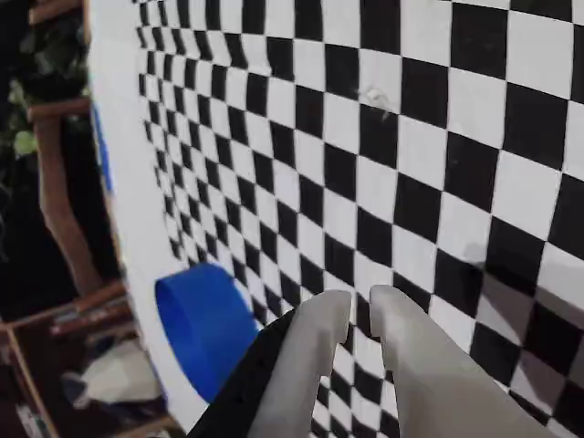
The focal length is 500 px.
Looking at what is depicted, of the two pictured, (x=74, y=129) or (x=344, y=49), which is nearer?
(x=344, y=49)

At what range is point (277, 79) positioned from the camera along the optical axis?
211 millimetres

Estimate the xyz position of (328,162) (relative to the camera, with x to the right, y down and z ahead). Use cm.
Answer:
(0.0, -2.1, 19.9)

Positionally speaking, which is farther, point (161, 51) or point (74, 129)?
point (74, 129)

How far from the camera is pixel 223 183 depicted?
0.949 feet

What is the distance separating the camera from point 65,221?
75.0 cm

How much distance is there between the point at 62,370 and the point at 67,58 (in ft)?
3.02

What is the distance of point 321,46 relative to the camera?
181 millimetres

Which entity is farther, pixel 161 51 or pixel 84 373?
pixel 84 373

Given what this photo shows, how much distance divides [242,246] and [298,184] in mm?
89

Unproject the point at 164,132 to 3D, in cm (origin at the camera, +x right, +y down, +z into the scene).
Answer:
(-12.1, -6.1, 34.9)

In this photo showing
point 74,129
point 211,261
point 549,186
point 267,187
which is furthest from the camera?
point 74,129

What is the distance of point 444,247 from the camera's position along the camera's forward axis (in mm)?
162

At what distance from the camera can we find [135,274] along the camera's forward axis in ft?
1.92

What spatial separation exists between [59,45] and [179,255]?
28.36 inches

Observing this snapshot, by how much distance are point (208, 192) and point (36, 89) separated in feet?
2.54

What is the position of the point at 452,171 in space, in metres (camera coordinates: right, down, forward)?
(0.038, -0.014, 0.150)

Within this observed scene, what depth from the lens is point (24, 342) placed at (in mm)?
1173

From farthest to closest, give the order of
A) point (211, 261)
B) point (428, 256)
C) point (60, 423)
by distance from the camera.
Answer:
point (60, 423), point (211, 261), point (428, 256)

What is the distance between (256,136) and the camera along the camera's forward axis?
239 mm

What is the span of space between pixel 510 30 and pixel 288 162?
0.13 m

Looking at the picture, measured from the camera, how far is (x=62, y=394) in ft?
3.98
